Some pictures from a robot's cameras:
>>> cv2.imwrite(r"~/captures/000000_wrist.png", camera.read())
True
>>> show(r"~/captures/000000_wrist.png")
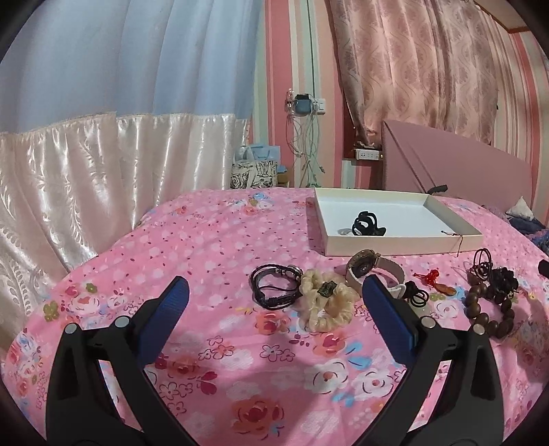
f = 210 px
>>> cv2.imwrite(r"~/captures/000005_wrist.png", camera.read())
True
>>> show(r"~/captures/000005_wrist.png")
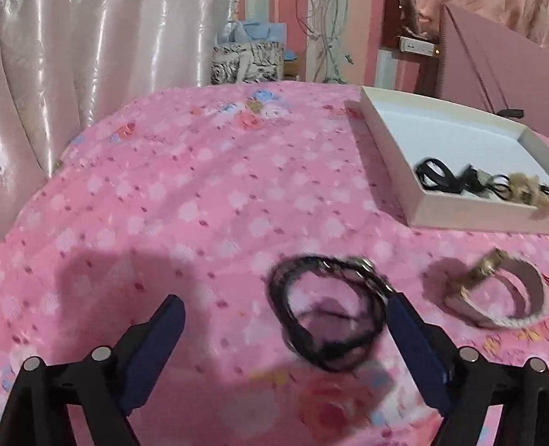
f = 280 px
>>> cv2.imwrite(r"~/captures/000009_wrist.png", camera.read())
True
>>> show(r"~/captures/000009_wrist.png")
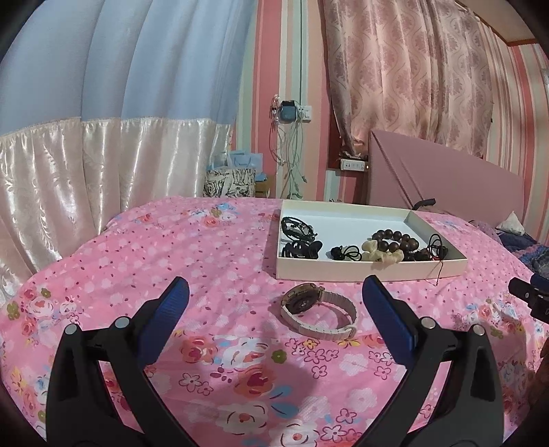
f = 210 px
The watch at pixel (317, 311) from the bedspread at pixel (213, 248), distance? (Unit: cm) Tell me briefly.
19.3 cm or so.
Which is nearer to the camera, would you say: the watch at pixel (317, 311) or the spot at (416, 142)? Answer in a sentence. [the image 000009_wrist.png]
It looks like the watch at pixel (317, 311) is nearer.
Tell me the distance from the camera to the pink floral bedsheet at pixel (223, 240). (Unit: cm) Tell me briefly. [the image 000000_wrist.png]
Close to 33.1 cm.
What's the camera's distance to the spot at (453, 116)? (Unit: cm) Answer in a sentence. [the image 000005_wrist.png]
The camera is 33.3 cm from the spot at (453, 116).
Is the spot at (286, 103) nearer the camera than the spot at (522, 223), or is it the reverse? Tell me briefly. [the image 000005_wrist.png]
The spot at (522, 223), it seems.
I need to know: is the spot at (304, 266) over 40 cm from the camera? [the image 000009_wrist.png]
nope
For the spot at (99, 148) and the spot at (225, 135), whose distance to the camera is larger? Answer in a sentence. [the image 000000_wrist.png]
The spot at (225, 135), it's more distant.
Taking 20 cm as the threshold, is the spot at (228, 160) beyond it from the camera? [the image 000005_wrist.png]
yep
